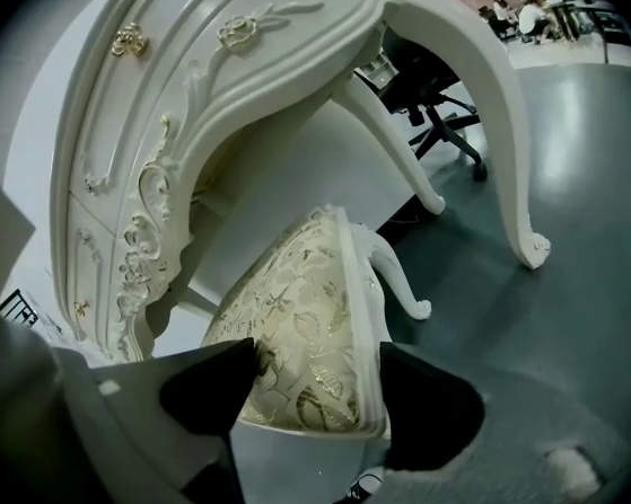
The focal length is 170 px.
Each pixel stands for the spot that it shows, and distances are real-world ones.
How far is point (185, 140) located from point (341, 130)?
1.629ft

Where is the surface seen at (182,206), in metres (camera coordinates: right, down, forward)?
(-0.133, -0.047, 0.145)

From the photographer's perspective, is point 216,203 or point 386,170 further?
point 386,170

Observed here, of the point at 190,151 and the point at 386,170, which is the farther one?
the point at 386,170

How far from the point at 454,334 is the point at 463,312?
0.059 m

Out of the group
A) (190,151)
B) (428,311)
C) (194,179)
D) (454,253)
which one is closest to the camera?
(190,151)

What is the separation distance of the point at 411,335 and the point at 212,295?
0.778m

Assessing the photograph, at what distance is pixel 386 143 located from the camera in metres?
0.435

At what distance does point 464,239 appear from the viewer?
1.421 ft

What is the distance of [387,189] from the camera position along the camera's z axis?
574mm

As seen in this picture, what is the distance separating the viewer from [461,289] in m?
0.368

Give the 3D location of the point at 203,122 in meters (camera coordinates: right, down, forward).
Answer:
(-0.086, -0.102, 0.102)

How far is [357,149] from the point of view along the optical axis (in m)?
0.501

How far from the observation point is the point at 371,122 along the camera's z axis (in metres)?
0.405

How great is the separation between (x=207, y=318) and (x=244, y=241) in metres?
0.388

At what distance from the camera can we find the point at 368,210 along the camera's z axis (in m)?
0.604

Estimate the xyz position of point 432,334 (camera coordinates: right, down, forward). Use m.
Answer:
(0.303, 0.208, 0.360)

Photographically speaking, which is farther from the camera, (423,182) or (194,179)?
(423,182)

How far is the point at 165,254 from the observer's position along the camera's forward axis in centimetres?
15.4

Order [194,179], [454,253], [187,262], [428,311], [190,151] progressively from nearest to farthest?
[190,151] < [194,179] < [428,311] < [454,253] < [187,262]

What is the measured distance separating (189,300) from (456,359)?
0.890 meters

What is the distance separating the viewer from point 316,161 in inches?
20.01

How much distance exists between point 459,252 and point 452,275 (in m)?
0.083
